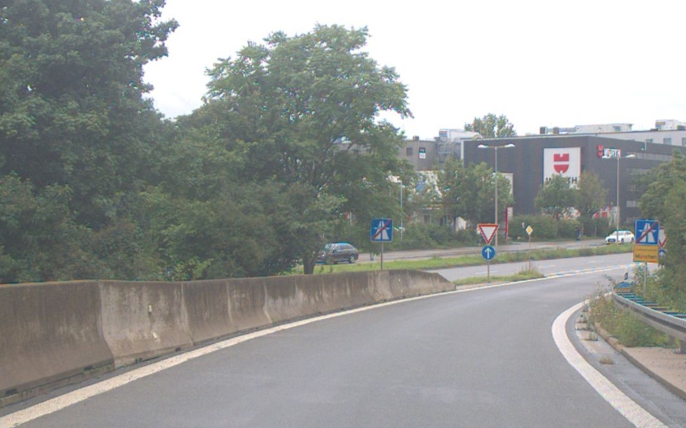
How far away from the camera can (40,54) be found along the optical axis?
19.8 metres

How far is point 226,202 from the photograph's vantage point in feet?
106

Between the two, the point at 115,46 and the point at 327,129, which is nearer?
the point at 115,46

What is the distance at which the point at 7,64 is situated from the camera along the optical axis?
16.5 metres

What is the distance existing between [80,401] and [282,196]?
23.1 metres

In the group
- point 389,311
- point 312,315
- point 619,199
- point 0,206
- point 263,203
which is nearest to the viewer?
point 0,206

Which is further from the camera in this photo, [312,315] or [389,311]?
[389,311]

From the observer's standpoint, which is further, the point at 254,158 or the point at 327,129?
the point at 327,129

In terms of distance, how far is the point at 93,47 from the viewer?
18350 millimetres

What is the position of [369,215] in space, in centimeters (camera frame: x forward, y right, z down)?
(4194, 101, 4)

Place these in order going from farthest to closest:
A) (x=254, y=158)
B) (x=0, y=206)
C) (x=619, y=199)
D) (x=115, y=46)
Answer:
(x=619, y=199) > (x=254, y=158) > (x=115, y=46) > (x=0, y=206)

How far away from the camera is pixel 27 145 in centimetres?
1814

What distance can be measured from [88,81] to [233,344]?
5360 millimetres

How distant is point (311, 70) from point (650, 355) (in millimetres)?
23792

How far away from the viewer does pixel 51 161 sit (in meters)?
20.1

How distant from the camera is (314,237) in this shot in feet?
112

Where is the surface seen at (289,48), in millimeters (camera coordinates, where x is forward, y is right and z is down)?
(40344, -1902, -5674)

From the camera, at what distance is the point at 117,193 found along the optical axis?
60.6 ft

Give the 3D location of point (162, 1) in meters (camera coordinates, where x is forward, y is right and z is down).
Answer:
(20.98, -3.34, -3.75)

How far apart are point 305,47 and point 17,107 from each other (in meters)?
24.6

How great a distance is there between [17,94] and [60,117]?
0.69m

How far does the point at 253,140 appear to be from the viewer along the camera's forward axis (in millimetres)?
37028

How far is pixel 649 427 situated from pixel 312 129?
27.9m
